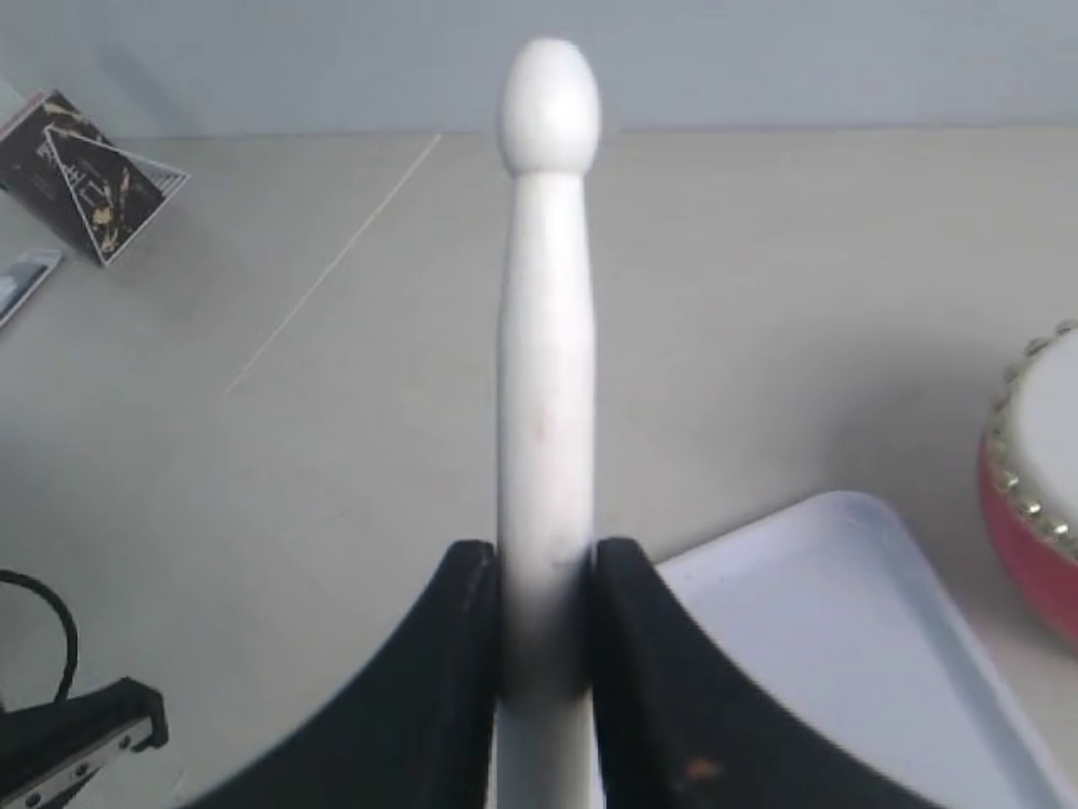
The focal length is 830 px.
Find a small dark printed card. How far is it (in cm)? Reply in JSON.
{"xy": [93, 194], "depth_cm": 120.3}
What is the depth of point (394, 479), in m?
0.623
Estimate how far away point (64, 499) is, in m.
0.842
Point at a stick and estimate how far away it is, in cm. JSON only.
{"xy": [549, 339], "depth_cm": 11.0}
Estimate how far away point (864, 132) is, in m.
0.620
